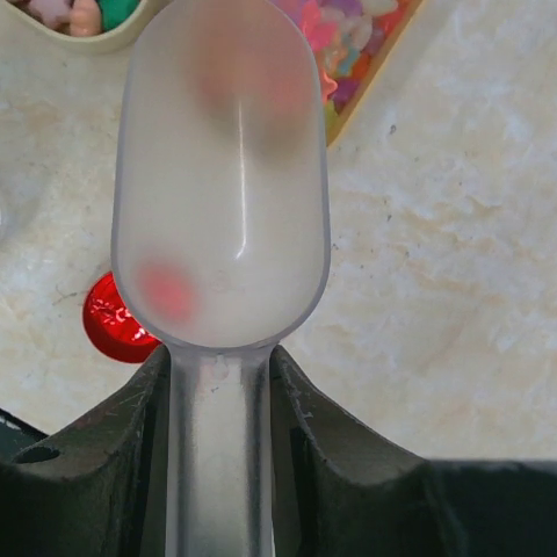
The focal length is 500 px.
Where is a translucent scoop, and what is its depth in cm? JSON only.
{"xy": [221, 202], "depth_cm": 12.9}
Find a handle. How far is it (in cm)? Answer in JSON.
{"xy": [217, 525], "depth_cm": 12.2}
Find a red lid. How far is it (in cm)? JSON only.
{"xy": [118, 335], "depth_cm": 33.0}
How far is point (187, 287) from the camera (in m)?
0.127
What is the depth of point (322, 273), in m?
0.136
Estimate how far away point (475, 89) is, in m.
0.322
